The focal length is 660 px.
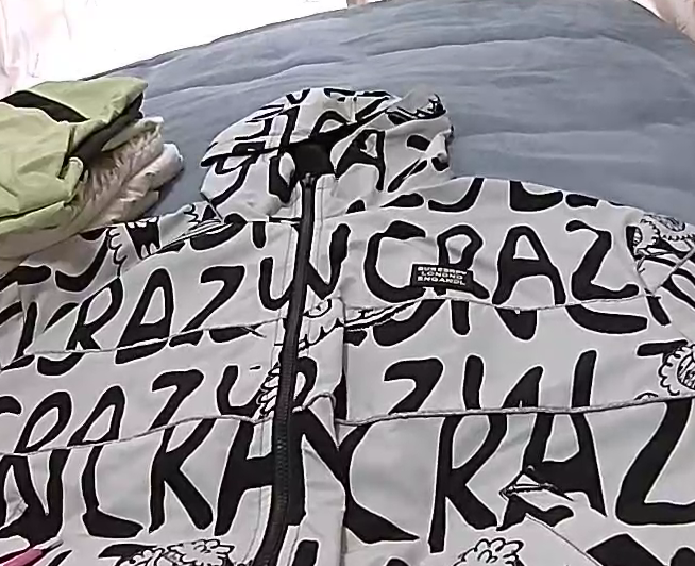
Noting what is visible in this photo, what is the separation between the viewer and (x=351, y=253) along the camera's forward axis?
504mm

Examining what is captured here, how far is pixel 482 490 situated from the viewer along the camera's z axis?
1.024ft

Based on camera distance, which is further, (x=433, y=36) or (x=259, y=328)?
(x=433, y=36)

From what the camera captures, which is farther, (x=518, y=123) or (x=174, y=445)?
(x=518, y=123)

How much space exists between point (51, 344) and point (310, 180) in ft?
0.90

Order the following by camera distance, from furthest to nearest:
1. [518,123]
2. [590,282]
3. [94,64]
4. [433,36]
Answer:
[94,64] → [433,36] → [518,123] → [590,282]

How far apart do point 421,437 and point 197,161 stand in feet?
1.67

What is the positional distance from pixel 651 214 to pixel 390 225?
21.2cm

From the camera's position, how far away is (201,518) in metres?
0.33

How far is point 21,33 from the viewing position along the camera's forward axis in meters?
1.30

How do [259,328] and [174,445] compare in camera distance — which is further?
[259,328]

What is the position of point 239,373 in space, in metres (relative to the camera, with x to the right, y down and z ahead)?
(-0.072, 0.058, 0.422)

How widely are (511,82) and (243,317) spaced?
488 millimetres

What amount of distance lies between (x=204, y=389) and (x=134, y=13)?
3.890 feet

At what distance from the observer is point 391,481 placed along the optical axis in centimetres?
32.9

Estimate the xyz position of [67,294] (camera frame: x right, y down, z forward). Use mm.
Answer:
(-245, 0, 532)

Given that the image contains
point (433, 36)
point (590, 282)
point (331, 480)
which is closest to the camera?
point (331, 480)

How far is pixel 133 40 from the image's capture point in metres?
1.34

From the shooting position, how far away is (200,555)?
29.7 cm

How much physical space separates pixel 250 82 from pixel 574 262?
67.0cm

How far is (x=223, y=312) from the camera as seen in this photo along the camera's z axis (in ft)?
1.58

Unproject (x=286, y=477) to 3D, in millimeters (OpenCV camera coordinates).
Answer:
(-35, 104, 342)

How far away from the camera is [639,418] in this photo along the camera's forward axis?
31.5cm
